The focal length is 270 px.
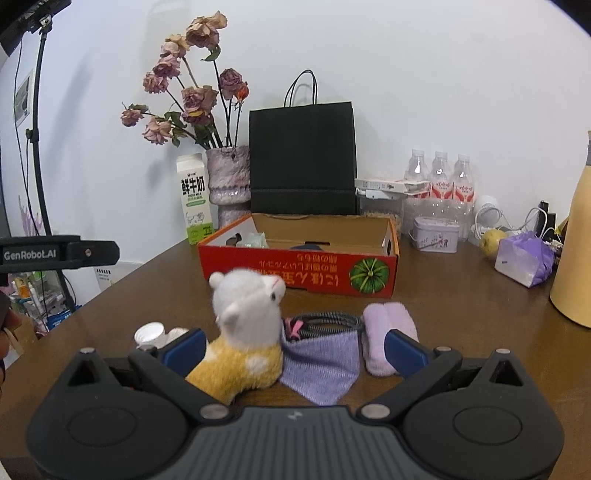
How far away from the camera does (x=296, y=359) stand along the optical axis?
0.888 feet

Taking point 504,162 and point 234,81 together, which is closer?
point 234,81

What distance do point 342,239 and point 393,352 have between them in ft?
1.66

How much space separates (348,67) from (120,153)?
2.795ft

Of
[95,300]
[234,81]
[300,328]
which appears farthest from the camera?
[234,81]

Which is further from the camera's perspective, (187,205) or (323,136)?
(187,205)

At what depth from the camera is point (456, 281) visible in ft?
1.42

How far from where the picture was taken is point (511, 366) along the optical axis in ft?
0.21

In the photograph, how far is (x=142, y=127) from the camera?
2.515 feet

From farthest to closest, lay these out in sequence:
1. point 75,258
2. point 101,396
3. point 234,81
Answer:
point 234,81 > point 75,258 > point 101,396

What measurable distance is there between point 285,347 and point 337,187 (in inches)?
17.02

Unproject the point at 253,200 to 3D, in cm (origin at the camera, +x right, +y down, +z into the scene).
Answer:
(-10.5, -16.1, 66.0)

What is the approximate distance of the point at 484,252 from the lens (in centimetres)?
50.7

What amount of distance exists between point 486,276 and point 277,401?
1.479ft

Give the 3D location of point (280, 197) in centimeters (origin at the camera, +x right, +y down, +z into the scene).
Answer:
(-3.9, -16.2, 63.9)

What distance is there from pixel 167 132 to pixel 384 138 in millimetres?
534

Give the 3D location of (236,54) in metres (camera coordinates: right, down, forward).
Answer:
(-0.175, -0.611, 0.606)

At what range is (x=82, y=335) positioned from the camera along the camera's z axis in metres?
0.33

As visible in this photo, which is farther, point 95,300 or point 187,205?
point 187,205

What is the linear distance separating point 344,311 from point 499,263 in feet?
1.16

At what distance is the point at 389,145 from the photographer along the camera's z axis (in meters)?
0.62

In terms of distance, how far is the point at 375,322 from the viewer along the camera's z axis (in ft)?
0.91

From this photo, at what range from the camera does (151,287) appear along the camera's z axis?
0.47 metres
